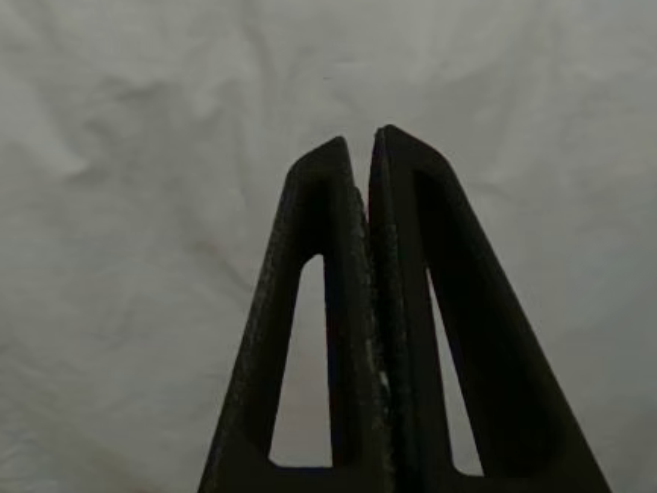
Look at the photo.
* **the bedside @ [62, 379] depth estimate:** 20.4 in
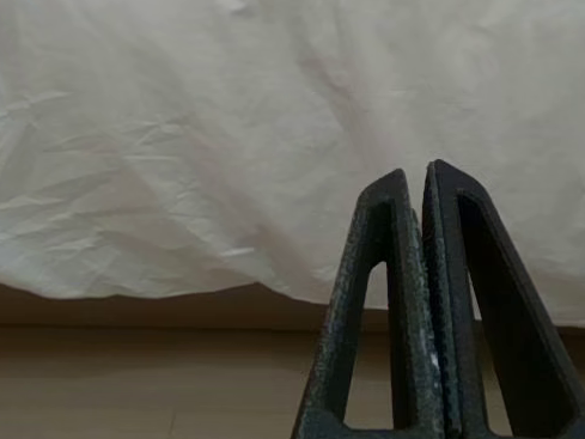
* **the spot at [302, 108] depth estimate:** 26.5 in
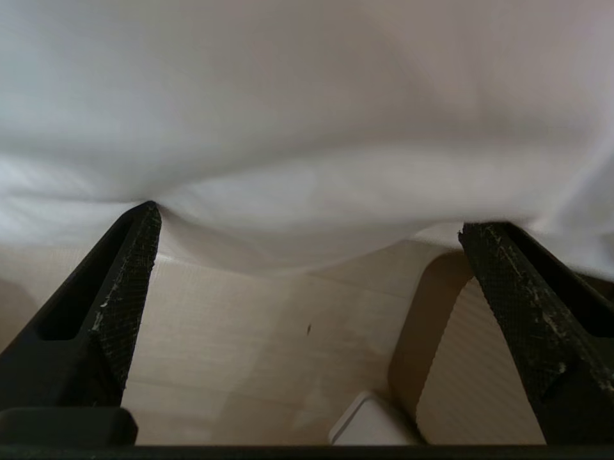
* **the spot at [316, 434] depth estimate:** 26.9 in
